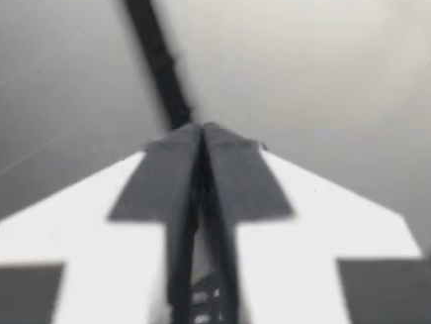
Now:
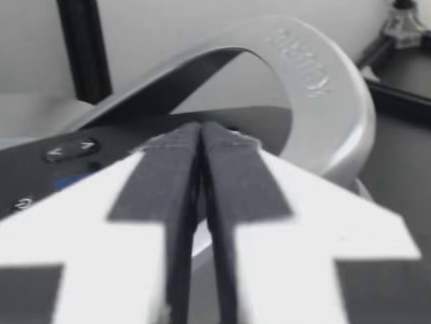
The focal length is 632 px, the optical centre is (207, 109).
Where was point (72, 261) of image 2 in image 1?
on the gripper
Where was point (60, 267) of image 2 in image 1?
on the gripper
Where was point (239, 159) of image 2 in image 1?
on the gripper
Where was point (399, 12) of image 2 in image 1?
out of view
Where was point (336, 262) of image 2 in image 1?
on the gripper
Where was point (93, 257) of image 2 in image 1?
on the gripper
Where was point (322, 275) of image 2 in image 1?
on the gripper
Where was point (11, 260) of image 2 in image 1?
on the gripper
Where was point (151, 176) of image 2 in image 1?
on the gripper
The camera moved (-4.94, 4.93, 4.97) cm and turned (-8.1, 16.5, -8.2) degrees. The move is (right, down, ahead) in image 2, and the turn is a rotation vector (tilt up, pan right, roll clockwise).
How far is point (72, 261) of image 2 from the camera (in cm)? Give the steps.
In image 1: it moves with the camera, so can't triangulate
Depth by eye ~ 6.1 cm
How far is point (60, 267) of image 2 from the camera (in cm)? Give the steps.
In image 1: it moves with the camera, so can't triangulate
Depth by eye ~ 6.0 cm
